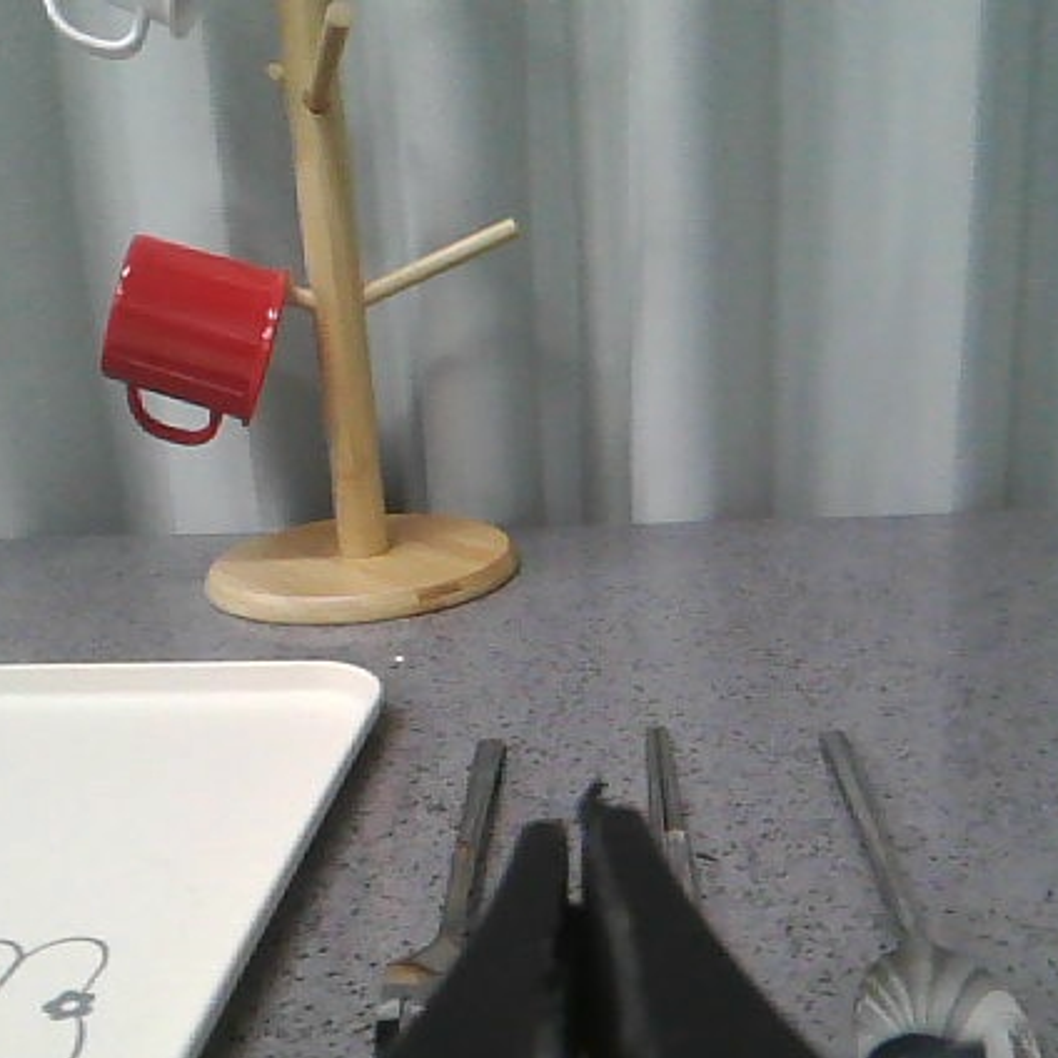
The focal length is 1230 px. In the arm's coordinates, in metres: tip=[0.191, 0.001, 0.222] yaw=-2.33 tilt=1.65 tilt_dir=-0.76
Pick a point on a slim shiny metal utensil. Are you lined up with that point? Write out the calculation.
Slim shiny metal utensil: at (949, 1054)
Where the gripper would land, going straight down: below the picture
Offset right in the picture ≈ 0.068 m
Offset up in the picture ≈ 0.113 m
Picture right, in the arm's axes = (cos(yaw), sin(yaw)) = (cos(-2.33), sin(-2.33)) = (-0.688, -0.725)
Picture up, in the arm's axes = (-sin(yaw), cos(yaw)) = (0.725, -0.688)
Move = offset right * picture right + offset up * picture up = 0.068 * (-0.688, -0.725) + 0.113 * (0.725, -0.688) = (0.035, -0.127) m
New position = tip + move = (0.191, 0.001) + (0.035, -0.127) = (0.226, -0.126) m
Length of the move = sqrt(0.035^2 + (-0.127)^2) = 0.132 m
Lined up (within 0.02 m)? 0.132 >= 0.02, so no
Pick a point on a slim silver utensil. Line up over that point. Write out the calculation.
Slim silver utensil: at (660, 759)
Where the gripper would land, going straight down: below the picture
Offset right in the picture ≈ 0.019 m
Offset up in the picture ≈ 0.265 m
Picture right, in the arm's axes = (cos(yaw), sin(yaw)) = (cos(-2.33), sin(-2.33)) = (-0.688, -0.725)
Picture up, in the arm's axes = (-sin(yaw), cos(yaw)) = (0.725, -0.688)
Move = offset right * picture right + offset up * picture up = 0.019 * (-0.688, -0.725) + 0.265 * (0.725, -0.688) = (0.179, -0.196) m
New position = tip + move = (0.191, 0.001) + (0.179, -0.196) = (0.370, -0.195) m
Length of the move = sqrt(0.179^2 + (-0.196)^2) = 0.265 m
Already lined up (within 0.02 m)? 0.265 >= 0.02, so no
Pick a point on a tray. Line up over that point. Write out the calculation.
Tray: at (33, 862)
Where the gripper would land, going straight down: below the picture
Offset right in the picture ≈ -0.164 m
Offset up in the picture ≈ 0.212 m
Picture right, in the arm's axes = (cos(yaw), sin(yaw)) = (cos(-2.33), sin(-2.33)) = (-0.688, -0.725)
Picture up, in the arm's axes = (-sin(yaw), cos(yaw)) = (0.725, -0.688)
Move = offset right * picture right + offset up * picture up = -0.164 * (-0.688, -0.725) + 0.212 * (0.725, -0.688) = (0.267, -0.027) m
New position = tip + move = (0.191, 0.001) + (0.267, -0.027) = (0.458, -0.026) m
Length of the move = sqrt(0.267^2 + (-0.027)^2) = 0.268 m
Already lined up (within 0.02 m)? 0.268 >= 0.02, so no
